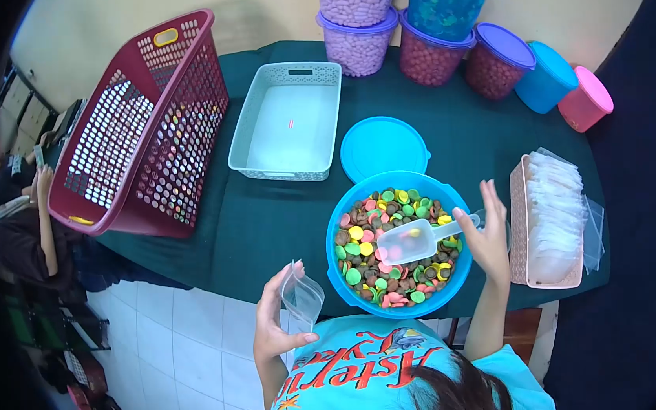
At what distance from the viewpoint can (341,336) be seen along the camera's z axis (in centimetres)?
32.6

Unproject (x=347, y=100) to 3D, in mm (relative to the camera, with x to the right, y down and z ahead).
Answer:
(49, -282, 611)

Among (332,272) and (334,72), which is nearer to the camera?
(332,272)

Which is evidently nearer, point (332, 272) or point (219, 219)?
point (332, 272)

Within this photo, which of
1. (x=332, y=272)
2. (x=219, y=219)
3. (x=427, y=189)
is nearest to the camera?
(x=332, y=272)

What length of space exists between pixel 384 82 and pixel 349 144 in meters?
0.245

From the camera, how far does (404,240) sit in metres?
0.349

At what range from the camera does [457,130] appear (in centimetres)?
55.1

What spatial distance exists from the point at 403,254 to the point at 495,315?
6.70 inches

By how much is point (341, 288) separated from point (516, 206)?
1.492ft

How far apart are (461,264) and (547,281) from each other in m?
0.385

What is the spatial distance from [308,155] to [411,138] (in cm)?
24.9

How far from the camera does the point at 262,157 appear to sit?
560 mm

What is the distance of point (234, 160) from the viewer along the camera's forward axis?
1.613ft

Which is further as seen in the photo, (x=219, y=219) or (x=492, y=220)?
(x=219, y=219)

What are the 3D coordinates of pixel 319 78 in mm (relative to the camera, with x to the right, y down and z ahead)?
(-30, -343, 593)

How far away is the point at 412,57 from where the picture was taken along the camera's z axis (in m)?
0.524

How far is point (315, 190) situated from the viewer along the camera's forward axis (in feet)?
1.756

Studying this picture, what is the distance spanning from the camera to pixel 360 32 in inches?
18.05

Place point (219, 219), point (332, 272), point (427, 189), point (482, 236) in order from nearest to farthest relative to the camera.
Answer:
point (482, 236) → point (332, 272) → point (427, 189) → point (219, 219)

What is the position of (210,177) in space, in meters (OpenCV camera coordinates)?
(-0.303, -0.065, 0.566)

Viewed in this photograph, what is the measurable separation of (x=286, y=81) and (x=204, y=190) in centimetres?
36.9

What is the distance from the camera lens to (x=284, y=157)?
55.4 cm
